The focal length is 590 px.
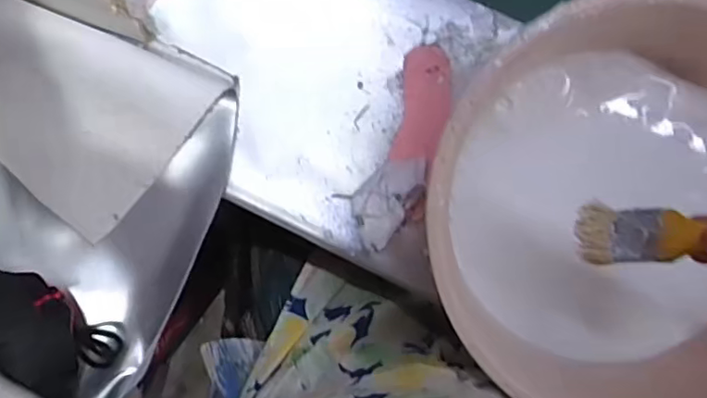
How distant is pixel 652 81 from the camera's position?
489 mm

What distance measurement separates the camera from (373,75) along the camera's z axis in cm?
51.8

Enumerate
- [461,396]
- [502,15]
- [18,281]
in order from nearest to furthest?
[461,396], [18,281], [502,15]

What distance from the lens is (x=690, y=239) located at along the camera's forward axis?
354 millimetres

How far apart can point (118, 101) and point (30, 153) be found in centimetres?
9.3

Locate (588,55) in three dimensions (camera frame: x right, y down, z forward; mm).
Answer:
(180, -112, 468)

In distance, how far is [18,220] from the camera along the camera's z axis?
1.635 feet

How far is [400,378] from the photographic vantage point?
452mm

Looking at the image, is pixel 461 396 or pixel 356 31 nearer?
pixel 461 396

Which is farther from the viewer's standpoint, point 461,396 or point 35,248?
point 35,248

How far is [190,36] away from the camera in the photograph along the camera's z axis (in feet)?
1.67

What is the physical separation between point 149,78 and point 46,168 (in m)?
0.12

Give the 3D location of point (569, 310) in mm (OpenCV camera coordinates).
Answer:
(177, 91, 505)

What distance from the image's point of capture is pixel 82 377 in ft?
1.61

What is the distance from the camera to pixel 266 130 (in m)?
0.52

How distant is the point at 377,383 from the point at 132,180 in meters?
0.27

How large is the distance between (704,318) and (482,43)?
0.30 meters

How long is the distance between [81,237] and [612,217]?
1.380ft

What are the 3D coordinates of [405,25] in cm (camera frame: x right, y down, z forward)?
(4.5, -15.3, 51.7)

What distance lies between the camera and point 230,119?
50.7 centimetres

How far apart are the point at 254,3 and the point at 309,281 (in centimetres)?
26.4

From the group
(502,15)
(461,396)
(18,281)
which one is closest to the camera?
(461,396)

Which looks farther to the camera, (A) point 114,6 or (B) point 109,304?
(B) point 109,304
